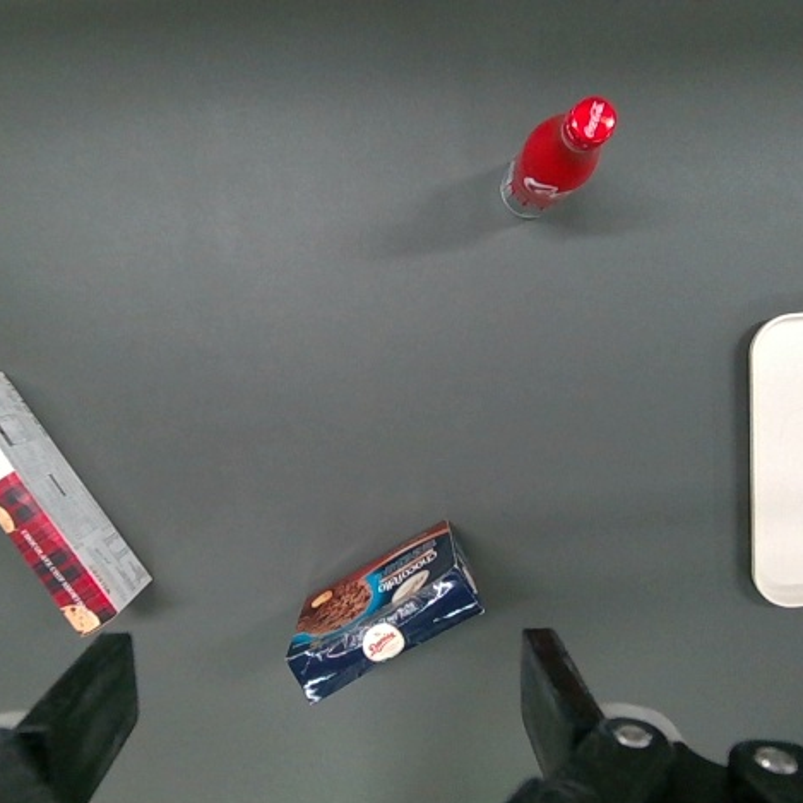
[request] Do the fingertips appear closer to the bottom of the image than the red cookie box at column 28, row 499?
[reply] yes
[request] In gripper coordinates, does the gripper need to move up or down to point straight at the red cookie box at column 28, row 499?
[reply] down
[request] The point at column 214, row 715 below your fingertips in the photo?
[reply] yes
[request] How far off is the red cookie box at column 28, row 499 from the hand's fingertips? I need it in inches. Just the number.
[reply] 17.5
